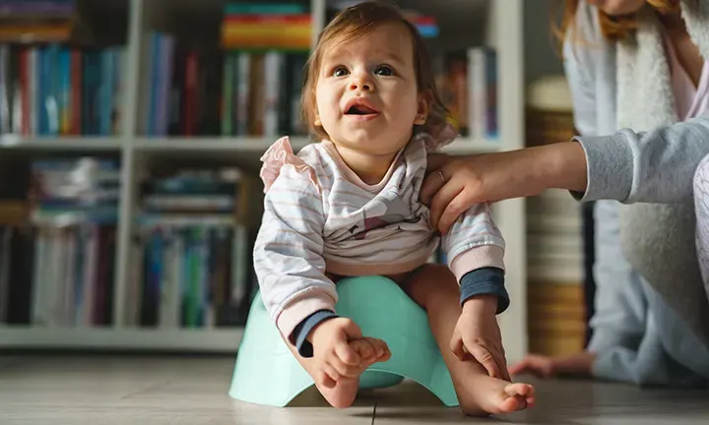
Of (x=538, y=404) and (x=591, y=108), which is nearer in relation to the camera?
(x=538, y=404)

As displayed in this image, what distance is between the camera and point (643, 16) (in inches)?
39.8

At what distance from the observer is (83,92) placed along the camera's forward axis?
1.56 metres

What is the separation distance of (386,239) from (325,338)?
196 millimetres

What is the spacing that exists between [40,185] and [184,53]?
0.46 m

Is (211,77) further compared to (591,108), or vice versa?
(211,77)

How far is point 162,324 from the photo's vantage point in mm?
1520

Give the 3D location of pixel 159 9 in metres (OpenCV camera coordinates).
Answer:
(-0.49, -0.51, 1.65)

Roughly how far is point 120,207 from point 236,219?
0.87ft

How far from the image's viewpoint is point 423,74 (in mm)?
842

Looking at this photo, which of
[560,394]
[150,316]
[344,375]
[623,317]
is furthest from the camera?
[150,316]

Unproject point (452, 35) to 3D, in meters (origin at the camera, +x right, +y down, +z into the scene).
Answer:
(0.27, -0.49, 1.83)

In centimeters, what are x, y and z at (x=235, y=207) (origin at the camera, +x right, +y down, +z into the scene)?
(-28, -1, 155)

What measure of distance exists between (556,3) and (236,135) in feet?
2.49

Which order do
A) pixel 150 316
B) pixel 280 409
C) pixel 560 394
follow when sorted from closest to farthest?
pixel 280 409 → pixel 560 394 → pixel 150 316

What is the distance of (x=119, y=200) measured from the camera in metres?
1.55

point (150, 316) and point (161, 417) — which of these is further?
point (150, 316)

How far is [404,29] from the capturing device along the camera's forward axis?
32.1 inches

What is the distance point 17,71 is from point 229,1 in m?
0.53

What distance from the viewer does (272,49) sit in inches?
62.6

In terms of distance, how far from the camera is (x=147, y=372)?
1160 millimetres

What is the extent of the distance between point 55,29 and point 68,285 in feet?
2.01

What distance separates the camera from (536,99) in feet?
5.03
